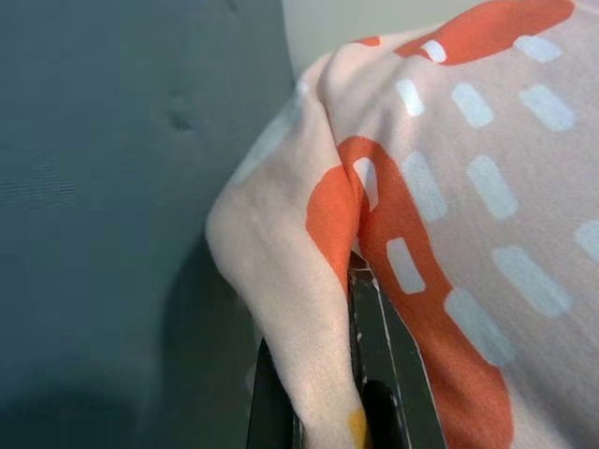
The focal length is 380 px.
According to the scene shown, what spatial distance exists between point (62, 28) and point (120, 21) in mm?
49

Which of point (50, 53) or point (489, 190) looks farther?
point (50, 53)

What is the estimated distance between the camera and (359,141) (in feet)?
0.364

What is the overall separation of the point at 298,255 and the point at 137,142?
18.1 cm

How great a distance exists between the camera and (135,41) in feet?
0.748

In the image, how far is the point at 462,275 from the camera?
0.092 metres

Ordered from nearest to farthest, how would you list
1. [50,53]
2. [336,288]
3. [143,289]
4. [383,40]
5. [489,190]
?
[336,288] → [489,190] → [383,40] → [50,53] → [143,289]

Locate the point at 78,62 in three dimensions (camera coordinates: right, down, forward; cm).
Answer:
(-10.8, -7.8, 18.2)

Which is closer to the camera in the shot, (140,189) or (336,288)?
(336,288)

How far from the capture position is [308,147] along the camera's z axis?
0.344 feet

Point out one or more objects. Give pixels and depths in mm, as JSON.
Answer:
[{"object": "fabric", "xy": [309, 308], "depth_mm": 73}]

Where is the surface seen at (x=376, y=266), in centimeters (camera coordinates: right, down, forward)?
(2.0, 1.2, 10.3)

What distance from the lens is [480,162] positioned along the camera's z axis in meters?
0.101

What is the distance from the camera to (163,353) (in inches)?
9.03

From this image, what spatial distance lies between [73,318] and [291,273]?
5.44 inches

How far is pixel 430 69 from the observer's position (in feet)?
0.389

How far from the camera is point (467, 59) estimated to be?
0.118 meters
